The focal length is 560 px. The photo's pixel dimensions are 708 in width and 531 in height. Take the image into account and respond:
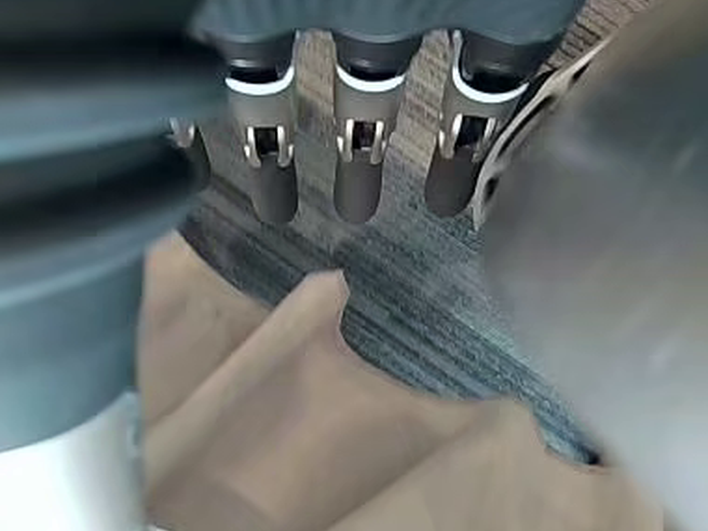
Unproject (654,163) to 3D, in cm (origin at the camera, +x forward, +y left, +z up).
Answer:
(8.6, -4.3, 1.4)

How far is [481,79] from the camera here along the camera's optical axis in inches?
4.78

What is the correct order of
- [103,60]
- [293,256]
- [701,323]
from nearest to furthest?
[103,60], [701,323], [293,256]

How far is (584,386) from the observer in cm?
9.1

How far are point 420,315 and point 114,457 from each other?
583mm

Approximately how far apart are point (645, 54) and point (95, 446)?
0.098 meters

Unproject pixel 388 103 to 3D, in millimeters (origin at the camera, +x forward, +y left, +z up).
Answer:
(147, -8, 39)

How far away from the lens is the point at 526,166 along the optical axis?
111 mm

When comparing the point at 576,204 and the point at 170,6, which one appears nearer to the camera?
the point at 170,6

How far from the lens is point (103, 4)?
0.050 meters

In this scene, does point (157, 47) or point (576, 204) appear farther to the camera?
point (576, 204)

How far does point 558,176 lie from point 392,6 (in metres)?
0.042

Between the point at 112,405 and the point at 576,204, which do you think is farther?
the point at 576,204

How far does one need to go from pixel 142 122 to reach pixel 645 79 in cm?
7.5

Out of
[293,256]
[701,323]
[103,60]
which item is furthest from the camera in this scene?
[293,256]

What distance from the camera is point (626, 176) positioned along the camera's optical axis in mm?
89

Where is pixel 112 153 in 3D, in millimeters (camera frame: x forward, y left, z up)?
(57, 24, 11)

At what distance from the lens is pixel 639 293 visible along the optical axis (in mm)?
83

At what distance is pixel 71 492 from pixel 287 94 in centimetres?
10.3

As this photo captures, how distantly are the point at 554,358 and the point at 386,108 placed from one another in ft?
0.258

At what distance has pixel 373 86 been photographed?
13.9 cm

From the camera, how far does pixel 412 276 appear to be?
24.91 inches

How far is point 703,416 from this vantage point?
0.072 meters
